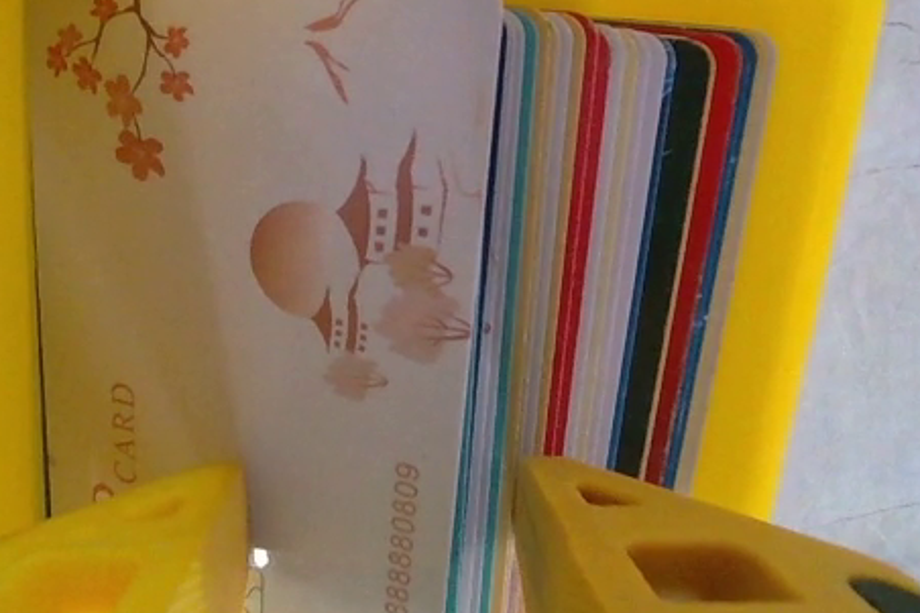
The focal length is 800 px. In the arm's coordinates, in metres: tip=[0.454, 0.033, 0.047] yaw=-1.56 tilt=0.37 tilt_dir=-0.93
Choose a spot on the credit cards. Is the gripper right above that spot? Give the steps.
Credit cards: at (338, 302)
Going straight down, the gripper lands at: (380, 503)
Error right in the image ≈ -0.007 m
Error up in the image ≈ 0.028 m
Image right, in the arm's axes = (cos(yaw), sin(yaw)) = (cos(-1.56), sin(-1.56)) = (0.011, -1.000)
Image up, in the arm's axes = (-sin(yaw), cos(yaw)) = (1.000, 0.011)
Move = error right × image right + error up × image up = -0.007 × (0.011, -1.000) + 0.028 × (1.000, 0.011) = (0.028, 0.007) m
Target = tip + move = (0.454, 0.033) + (0.028, 0.007) = (0.482, 0.040) m
Distance to move = √(0.028² + 0.007²) = 0.029 m
Lined up (within 0.02 m)? 0.029 ≥ 0.02, so no
